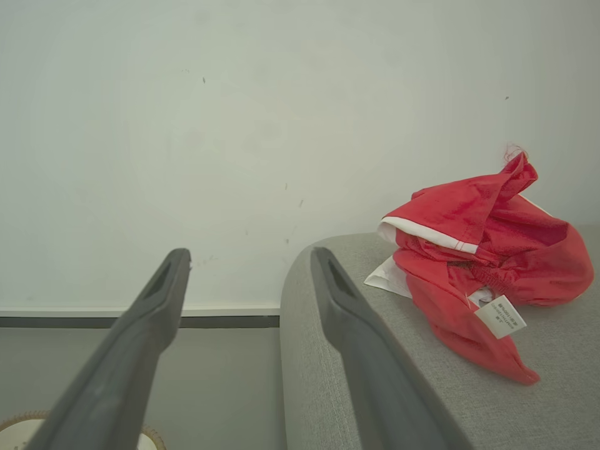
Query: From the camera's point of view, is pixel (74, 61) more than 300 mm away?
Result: yes
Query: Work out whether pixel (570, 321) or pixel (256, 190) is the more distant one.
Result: Pixel (256, 190) is farther.
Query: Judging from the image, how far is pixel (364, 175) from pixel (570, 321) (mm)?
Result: About 407 mm apart.
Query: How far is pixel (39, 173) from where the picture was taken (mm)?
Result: Around 579 mm.
